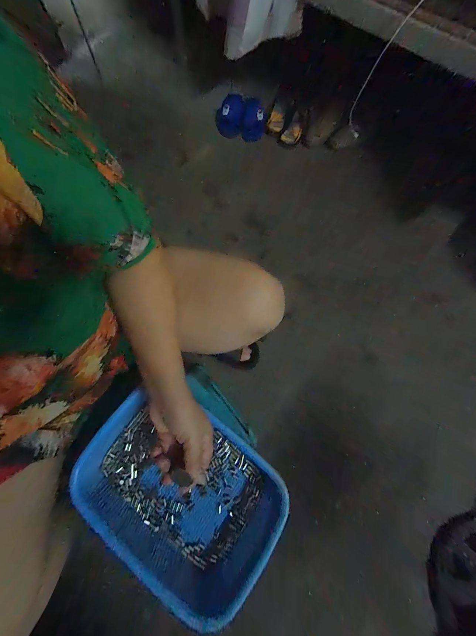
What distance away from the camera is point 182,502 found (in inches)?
16.20

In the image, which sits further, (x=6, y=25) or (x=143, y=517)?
(x=143, y=517)

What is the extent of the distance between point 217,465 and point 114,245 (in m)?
0.387

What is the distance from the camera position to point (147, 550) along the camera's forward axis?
363mm

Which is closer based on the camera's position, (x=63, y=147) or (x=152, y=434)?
(x=63, y=147)

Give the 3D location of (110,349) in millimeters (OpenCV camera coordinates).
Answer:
(-200, 47, 368)

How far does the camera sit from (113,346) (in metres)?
0.372

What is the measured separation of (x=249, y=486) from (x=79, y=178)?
0.487 meters

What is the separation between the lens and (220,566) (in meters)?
0.400

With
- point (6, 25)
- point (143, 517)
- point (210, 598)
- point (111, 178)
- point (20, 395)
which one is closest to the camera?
point (6, 25)

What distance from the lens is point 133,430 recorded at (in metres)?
0.426

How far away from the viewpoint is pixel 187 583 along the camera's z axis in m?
0.362

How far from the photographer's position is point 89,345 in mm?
329

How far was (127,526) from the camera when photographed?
375 millimetres

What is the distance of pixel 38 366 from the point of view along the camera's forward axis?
265mm

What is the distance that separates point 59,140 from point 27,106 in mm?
25

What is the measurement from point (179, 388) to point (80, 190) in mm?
249

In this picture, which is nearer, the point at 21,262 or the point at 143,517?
the point at 21,262

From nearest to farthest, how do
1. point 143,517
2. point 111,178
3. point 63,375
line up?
point 111,178 < point 63,375 < point 143,517

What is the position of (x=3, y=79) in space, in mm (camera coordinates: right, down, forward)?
(-140, -143, 125)

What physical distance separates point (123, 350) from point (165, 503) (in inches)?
10.20

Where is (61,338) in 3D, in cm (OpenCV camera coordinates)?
(-21.0, 2.3, 27.5)

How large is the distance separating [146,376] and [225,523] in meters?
0.286
